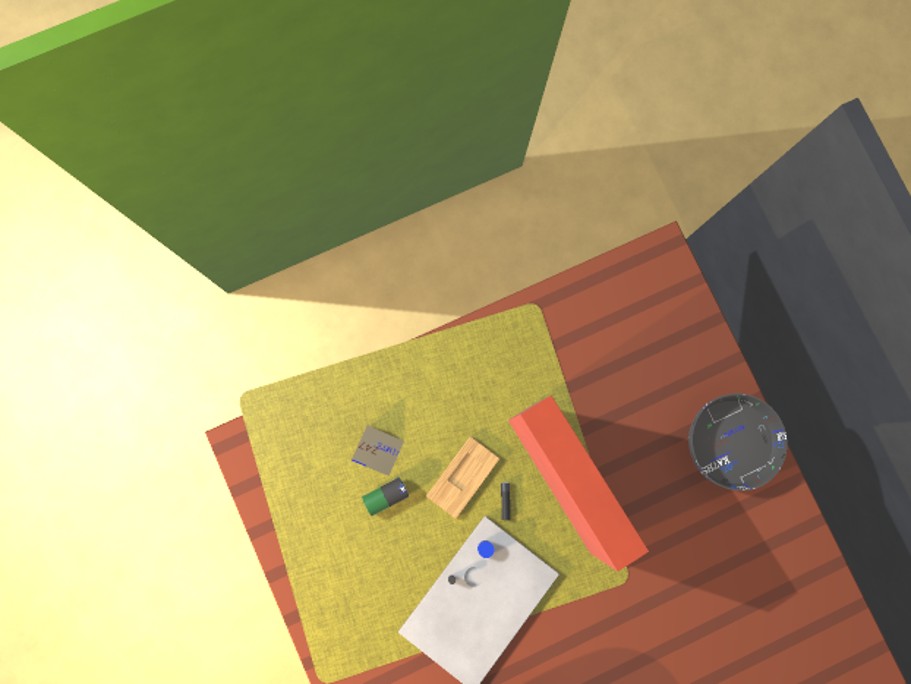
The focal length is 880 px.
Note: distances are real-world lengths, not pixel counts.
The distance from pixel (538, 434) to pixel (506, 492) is 170 millimeters.
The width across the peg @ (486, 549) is 19 millimeters.
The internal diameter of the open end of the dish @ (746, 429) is 113 millimeters.
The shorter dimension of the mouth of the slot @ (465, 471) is 22 millimeters.
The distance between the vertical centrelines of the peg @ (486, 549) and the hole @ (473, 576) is 36 millimeters.
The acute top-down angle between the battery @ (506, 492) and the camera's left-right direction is 89°.
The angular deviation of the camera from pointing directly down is 7°.
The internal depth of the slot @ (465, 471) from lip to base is 4 millimeters.
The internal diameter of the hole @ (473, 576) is 23 millimeters.
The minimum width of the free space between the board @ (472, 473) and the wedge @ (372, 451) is 51 millimeters.
